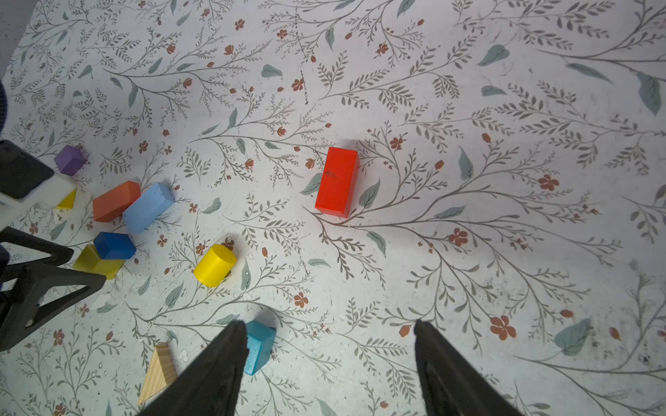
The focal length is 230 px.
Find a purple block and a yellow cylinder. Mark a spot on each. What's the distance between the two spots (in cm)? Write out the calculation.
Purple block: at (70, 161), depth: about 33.7 cm
Yellow cylinder: at (218, 260), depth: about 23.6 cm
Difference across the image: about 28.7 cm
Depth difference = 33.7 - 23.6 = 10.1 cm
Straight-line distance = sqrt(difference across the image^2 + depth difference^2) = sqrt(28.7^2 + 10.1^2) = 30.4 cm
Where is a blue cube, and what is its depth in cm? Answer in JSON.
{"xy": [260, 334], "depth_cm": 21.9}
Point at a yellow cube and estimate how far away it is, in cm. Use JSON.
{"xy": [88, 263], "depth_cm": 27.2}
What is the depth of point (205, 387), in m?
0.064
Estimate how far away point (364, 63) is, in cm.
27.6
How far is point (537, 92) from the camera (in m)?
0.227
